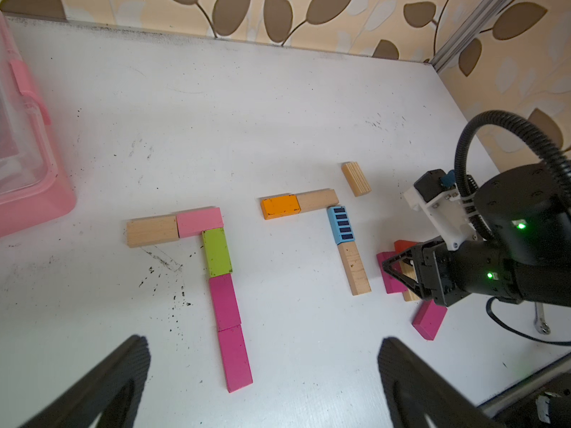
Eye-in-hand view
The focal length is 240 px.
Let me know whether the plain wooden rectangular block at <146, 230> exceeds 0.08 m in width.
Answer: no
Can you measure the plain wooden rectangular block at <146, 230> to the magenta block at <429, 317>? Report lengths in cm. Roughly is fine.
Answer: ~42 cm
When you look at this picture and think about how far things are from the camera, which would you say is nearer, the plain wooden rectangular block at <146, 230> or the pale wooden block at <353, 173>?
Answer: the plain wooden rectangular block
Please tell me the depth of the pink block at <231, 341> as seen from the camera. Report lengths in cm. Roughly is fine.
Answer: ~28 cm
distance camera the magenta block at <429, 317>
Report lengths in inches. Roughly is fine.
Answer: ~14 in
